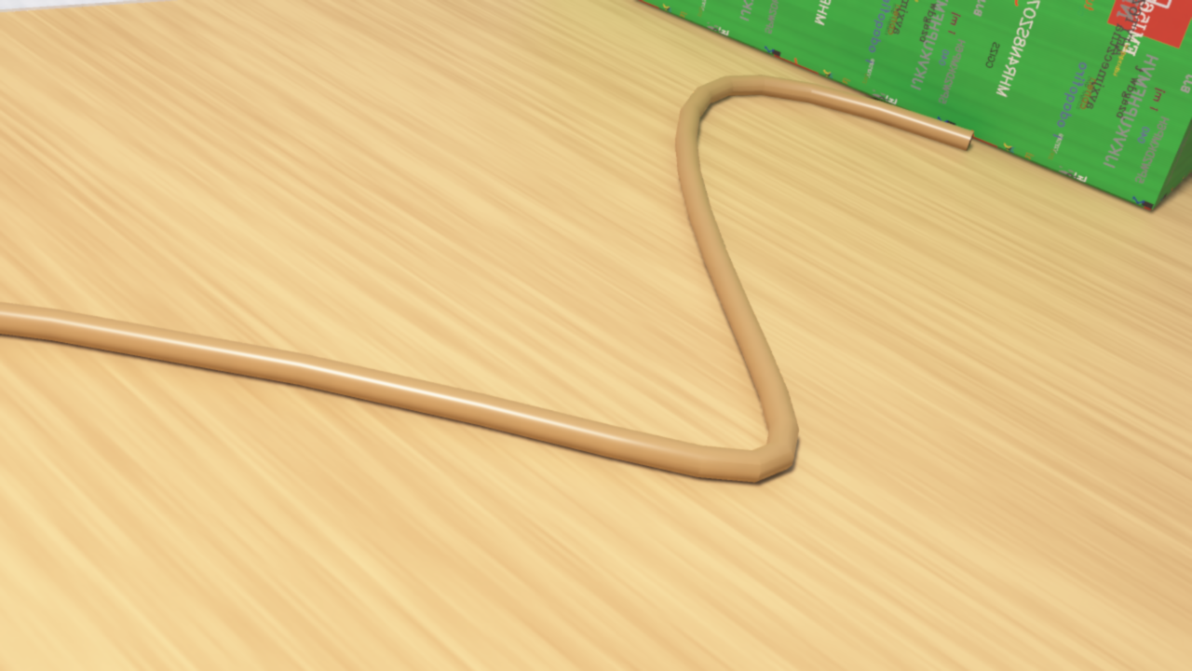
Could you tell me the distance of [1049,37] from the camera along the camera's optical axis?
0.367m

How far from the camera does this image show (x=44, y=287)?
257 mm

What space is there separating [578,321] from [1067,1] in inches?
6.67

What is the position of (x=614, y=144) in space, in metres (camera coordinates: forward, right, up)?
(0.349, 0.004, 0.047)

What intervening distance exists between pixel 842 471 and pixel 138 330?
0.406ft

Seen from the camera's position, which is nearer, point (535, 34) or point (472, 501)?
point (472, 501)

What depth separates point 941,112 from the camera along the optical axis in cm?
39.2

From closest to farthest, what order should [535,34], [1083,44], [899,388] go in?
[899,388]
[1083,44]
[535,34]

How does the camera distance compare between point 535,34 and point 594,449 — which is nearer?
point 594,449

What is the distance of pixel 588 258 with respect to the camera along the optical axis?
0.982 ft

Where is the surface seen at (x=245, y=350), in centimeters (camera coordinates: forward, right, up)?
(24.2, -5.9, -0.3)

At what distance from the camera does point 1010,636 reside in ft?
0.728

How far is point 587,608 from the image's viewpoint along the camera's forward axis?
0.211 m

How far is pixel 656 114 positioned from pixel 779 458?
0.488 feet

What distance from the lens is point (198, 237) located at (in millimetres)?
280

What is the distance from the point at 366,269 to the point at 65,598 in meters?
0.102

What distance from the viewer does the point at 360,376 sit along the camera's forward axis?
0.242m

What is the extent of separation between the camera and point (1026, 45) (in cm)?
37.1

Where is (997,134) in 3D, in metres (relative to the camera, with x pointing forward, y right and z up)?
(0.384, 0.108, 0.054)

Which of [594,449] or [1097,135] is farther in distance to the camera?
[1097,135]

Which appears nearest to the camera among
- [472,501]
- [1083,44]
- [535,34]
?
[472,501]

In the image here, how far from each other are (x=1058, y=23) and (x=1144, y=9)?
0.85 inches
